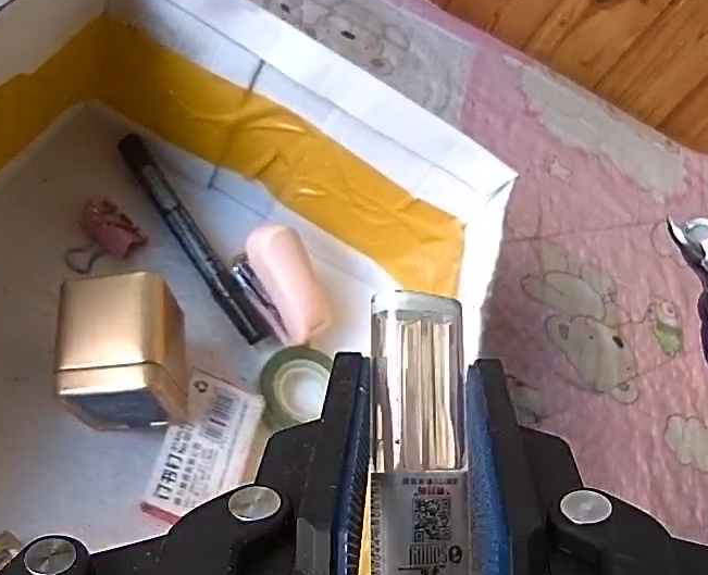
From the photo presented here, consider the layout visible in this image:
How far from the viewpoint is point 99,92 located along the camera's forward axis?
34.3 cm

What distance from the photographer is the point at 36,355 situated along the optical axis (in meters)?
0.29

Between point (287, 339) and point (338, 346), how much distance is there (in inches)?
1.09

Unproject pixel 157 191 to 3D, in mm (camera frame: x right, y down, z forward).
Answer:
(-105, -49, 344)

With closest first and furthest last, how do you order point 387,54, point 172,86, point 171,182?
point 172,86 → point 171,182 → point 387,54

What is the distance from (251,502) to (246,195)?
0.979 ft

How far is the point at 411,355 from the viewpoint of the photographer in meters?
0.13

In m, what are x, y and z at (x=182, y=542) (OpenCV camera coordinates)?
(-0.021, 0.031, 0.075)

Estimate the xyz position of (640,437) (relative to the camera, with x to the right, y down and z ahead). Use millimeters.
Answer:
(192, 108, 423)

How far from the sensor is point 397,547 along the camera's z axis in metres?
0.12

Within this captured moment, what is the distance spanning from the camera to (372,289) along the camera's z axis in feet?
1.25

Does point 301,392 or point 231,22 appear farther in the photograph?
point 301,392

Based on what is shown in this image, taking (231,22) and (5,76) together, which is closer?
(5,76)

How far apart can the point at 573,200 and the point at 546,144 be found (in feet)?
0.20

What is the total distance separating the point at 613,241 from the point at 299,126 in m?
0.32

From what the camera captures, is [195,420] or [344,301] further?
[344,301]

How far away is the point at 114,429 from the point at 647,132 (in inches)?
23.78

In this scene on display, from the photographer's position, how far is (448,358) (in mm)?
131

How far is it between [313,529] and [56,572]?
3.2 centimetres

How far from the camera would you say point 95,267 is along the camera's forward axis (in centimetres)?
32.0

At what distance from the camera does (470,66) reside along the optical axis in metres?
0.56

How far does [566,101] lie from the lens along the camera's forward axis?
605 mm

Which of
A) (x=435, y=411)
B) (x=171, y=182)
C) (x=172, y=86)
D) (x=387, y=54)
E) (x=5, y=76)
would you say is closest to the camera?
(x=435, y=411)
